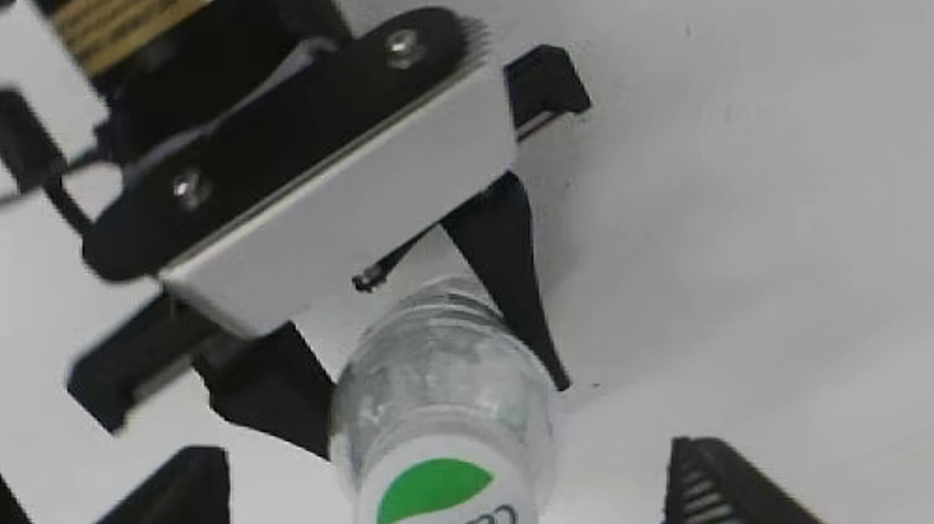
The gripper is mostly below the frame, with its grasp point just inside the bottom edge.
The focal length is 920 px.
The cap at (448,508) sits 3 cm from the gripper's fingertips.
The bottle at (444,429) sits 3 cm from the gripper's fingertips.
